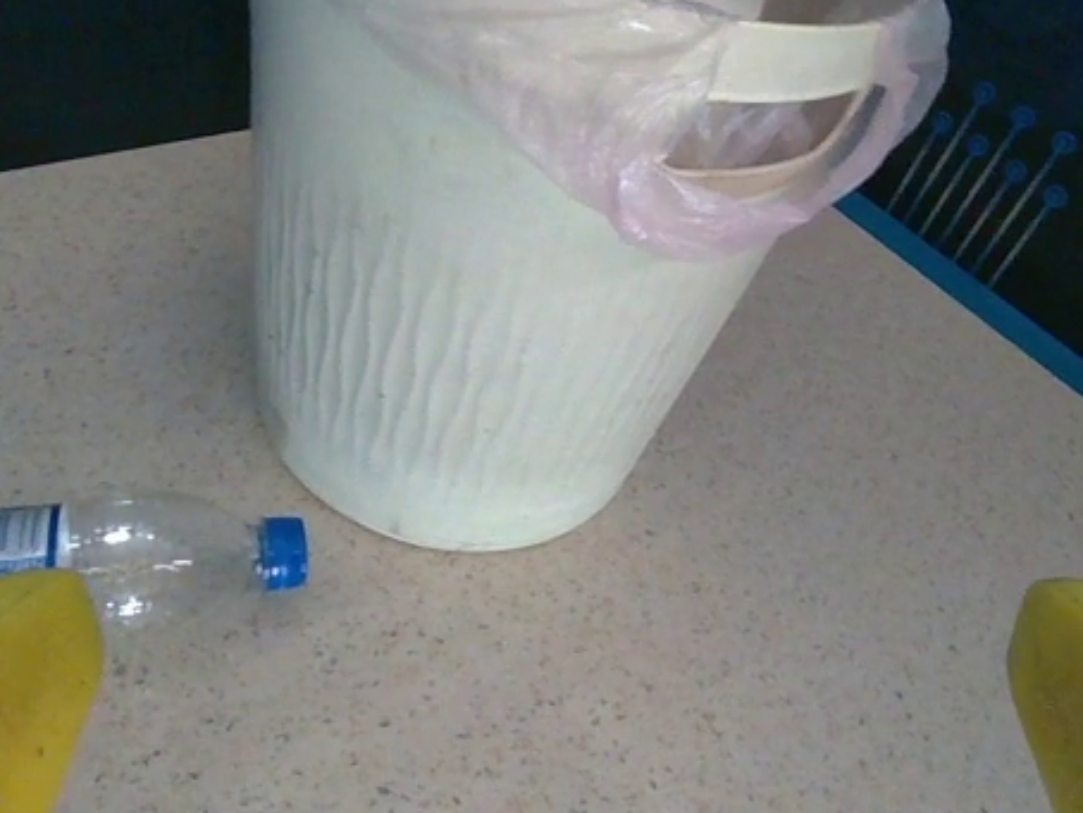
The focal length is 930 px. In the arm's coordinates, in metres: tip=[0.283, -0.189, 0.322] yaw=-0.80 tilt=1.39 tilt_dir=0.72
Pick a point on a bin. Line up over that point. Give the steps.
Bin: pixel (468, 332)
Spot straight below the gripper: below the image
Offset right in the image ~ 0.005 m
Offset up in the image ~ 0.203 m
Image right, in the arm's axes = (cos(yaw), sin(yaw)) = (cos(-0.80), sin(-0.80)) = (0.697, -0.717)
Image up, in the arm's axes = (-sin(yaw), cos(yaw)) = (0.717, 0.697)
Move = offset right * image right + offset up * image up = 0.005 * (0.697, -0.717) + 0.203 * (0.717, 0.697) = (0.149, 0.138) m
New position = tip + move = (0.283, -0.189) + (0.149, 0.138) = (0.432, -0.051) m
Distance to move = sqrt(0.149**2 + 0.138**2) = 0.203 m
Lined up to begin with (within 0.02 m)? 0.203 >= 0.02, so no
